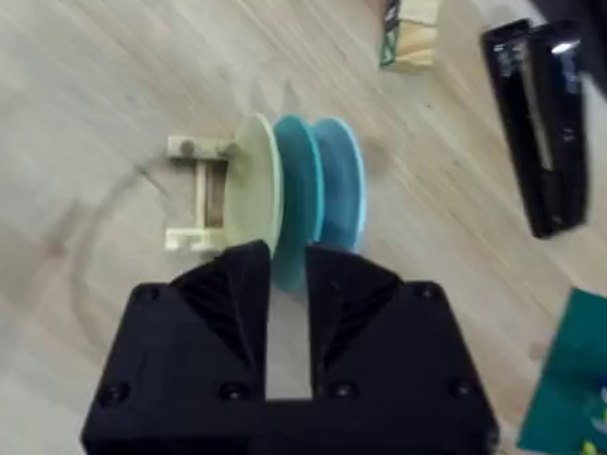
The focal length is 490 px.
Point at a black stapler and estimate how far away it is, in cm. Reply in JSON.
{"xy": [531, 52], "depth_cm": 35.9}
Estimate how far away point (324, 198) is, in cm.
28.7
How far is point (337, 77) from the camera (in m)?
0.38
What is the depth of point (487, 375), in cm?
44.2
